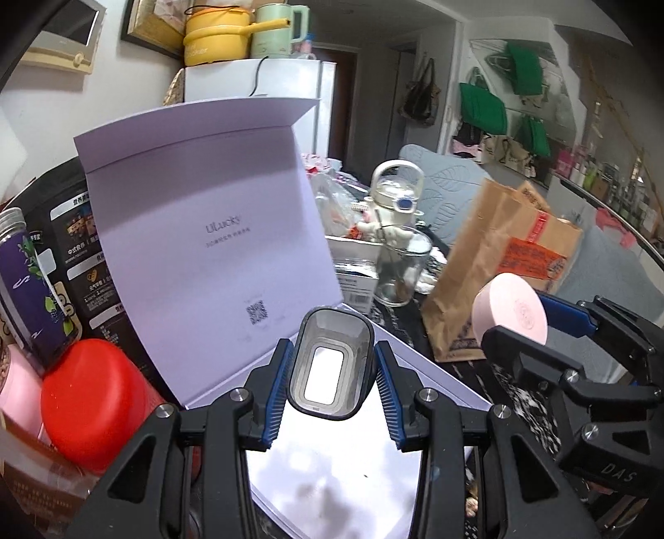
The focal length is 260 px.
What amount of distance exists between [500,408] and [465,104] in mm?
1926

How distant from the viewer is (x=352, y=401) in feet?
0.311

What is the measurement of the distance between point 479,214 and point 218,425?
0.955 feet

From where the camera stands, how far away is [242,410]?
2.80 inches

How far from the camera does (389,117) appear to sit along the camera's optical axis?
2.518 metres

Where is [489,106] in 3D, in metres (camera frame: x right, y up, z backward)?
(1.116, 1.230, -1.216)

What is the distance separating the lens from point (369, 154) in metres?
3.102

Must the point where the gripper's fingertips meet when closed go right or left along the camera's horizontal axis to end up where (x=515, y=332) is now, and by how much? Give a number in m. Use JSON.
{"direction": "right", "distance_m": 0.083}

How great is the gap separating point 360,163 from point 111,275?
11.899ft

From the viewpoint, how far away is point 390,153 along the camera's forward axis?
2.694 meters

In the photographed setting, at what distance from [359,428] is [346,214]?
1.020 ft

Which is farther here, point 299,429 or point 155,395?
point 299,429

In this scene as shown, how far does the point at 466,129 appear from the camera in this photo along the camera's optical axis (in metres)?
1.438

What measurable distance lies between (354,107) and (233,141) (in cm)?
369.0

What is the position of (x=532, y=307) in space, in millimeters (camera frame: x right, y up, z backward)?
(113, -15, -109)

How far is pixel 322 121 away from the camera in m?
0.773

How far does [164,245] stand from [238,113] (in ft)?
0.429

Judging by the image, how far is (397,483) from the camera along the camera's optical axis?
192 mm

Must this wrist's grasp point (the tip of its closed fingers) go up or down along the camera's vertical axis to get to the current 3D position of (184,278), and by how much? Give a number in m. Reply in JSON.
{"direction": "up", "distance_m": 0.037}

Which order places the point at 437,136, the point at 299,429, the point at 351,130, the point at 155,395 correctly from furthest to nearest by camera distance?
the point at 351,130, the point at 437,136, the point at 299,429, the point at 155,395

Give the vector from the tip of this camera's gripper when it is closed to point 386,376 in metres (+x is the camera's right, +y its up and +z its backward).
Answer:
(0.021, -0.002, 0.040)

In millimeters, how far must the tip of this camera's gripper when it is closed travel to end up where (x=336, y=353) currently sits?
31

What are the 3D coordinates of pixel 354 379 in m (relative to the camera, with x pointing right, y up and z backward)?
(0.009, -0.040, -0.098)

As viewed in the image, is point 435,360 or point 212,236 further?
point 435,360

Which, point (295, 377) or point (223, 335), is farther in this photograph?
point (223, 335)

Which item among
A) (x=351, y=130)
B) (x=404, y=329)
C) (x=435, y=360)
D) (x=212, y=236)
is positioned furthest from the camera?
(x=351, y=130)

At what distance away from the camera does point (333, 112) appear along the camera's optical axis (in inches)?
121.64
